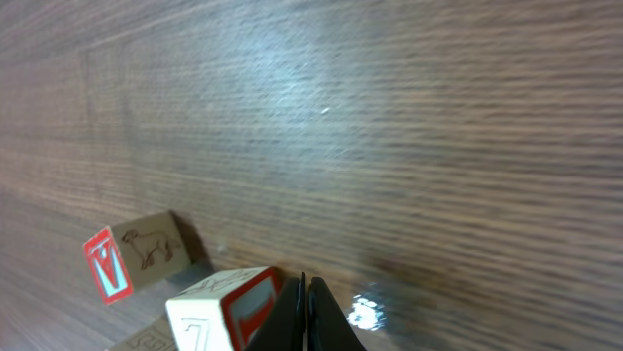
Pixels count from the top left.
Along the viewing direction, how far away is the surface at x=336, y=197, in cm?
The depth is 10.8 cm.

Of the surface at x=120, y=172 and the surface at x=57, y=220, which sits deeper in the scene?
The surface at x=57, y=220 is the farther one.

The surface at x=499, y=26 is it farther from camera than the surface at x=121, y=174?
no

